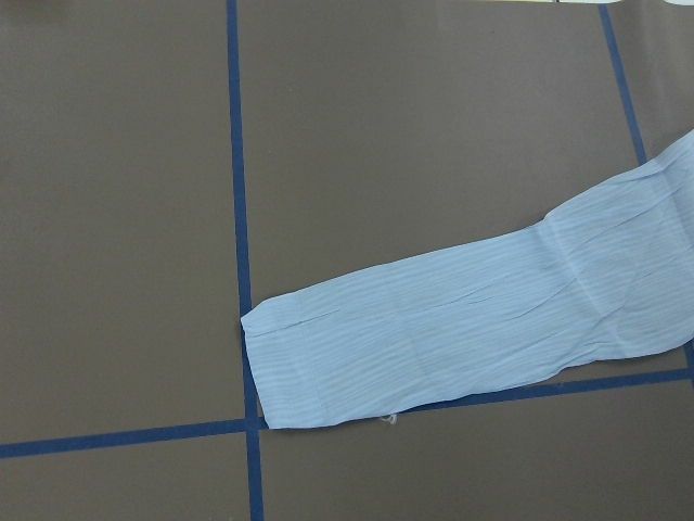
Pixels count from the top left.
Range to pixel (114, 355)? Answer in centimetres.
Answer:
~39.7 cm
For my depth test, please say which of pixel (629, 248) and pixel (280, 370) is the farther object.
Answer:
pixel (629, 248)
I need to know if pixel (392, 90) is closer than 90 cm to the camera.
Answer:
yes
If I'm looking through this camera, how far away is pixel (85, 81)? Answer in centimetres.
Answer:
~45.0 cm
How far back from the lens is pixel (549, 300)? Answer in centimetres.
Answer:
~45.5 cm
